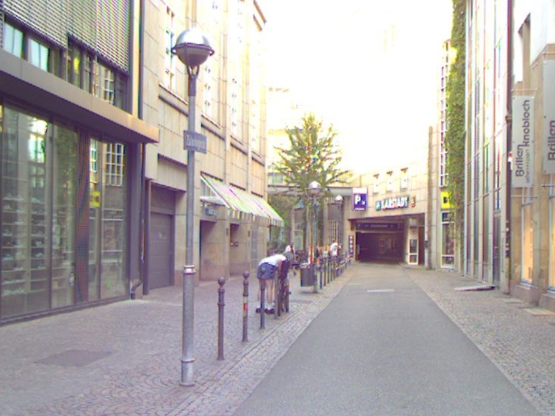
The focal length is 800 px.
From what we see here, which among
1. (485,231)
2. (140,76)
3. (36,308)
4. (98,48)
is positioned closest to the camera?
(36,308)

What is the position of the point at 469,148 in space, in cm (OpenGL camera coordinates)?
(781, 232, -3274)

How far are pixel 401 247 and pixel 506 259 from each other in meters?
33.9

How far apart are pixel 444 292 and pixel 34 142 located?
1138 cm

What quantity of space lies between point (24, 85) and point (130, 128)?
5.33 m

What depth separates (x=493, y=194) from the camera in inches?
1011

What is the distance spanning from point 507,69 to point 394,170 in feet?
91.4

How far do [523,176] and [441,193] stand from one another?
21.0m

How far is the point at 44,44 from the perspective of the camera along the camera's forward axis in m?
15.0

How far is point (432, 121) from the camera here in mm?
46257

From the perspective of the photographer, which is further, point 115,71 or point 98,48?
point 115,71

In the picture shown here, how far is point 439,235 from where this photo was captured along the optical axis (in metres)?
46.0

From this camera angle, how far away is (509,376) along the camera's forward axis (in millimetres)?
8714

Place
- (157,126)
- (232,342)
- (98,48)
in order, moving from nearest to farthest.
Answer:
1. (232,342)
2. (98,48)
3. (157,126)

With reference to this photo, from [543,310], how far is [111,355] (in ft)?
31.5

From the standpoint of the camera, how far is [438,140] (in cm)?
3736

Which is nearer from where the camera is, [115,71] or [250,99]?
[115,71]

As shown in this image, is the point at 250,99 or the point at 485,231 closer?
the point at 485,231

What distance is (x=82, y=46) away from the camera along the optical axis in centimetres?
1694

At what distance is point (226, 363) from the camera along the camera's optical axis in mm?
9803

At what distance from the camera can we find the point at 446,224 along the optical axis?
37370mm

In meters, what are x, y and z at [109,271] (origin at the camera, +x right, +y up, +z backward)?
(-4.25, -1.55, -19.95)

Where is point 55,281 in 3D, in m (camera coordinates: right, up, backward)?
(-4.56, -1.44, -16.14)
